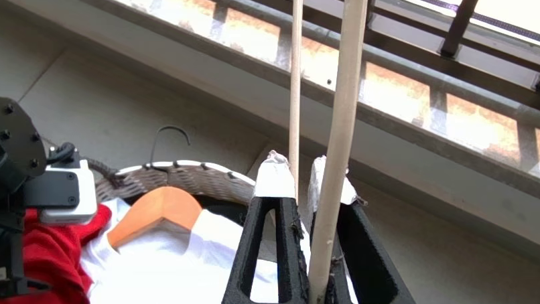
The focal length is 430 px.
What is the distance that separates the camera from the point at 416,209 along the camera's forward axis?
32.67 inches

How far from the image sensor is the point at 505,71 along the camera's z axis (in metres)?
0.564

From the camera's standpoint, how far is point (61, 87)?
1046 millimetres

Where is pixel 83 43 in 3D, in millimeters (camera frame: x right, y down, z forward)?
(-442, -257, 1051)

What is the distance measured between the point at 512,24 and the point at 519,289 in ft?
1.469

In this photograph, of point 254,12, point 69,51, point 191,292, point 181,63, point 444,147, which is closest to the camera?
point 191,292

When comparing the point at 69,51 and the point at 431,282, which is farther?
the point at 69,51

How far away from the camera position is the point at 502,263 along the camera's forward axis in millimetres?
768

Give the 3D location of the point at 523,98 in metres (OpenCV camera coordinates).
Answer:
(0.319, -0.067, 0.560)

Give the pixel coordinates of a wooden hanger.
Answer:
(155,209)

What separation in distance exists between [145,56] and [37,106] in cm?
32.6

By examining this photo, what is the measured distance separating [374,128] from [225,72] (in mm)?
279

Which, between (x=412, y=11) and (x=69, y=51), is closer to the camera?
(x=412, y=11)

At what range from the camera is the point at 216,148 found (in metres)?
0.933

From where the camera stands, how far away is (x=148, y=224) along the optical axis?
1.700ft

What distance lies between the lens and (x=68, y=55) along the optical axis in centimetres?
108.1

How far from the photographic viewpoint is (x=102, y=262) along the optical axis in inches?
19.14

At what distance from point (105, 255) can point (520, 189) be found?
536 mm
